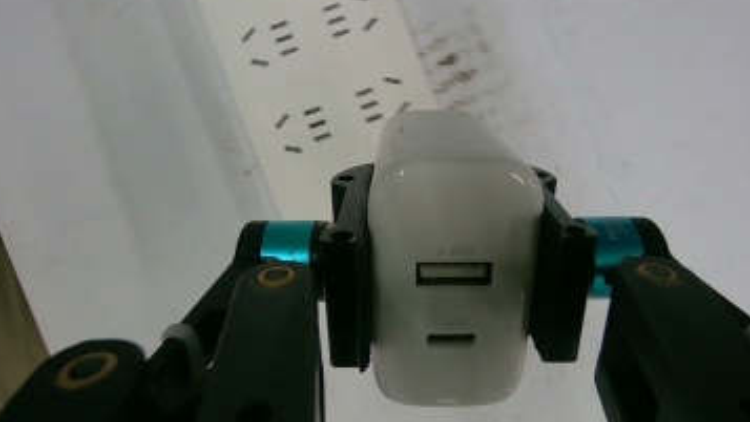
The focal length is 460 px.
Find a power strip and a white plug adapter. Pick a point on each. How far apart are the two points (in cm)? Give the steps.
Power strip: at (307, 28), depth: about 20.8 cm
White plug adapter: at (454, 206), depth: about 8.6 cm
Difference in the image plane: about 9.5 cm
Depth difference = 20.8 - 8.6 = 12.2 cm
Total distance = sqrt(difference in the image plane^2 + depth difference^2) = sqrt(9.5^2 + 12.2^2) = 15.5 cm
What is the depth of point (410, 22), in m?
0.241
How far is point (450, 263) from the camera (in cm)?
8.8
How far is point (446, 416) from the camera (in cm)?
23.9
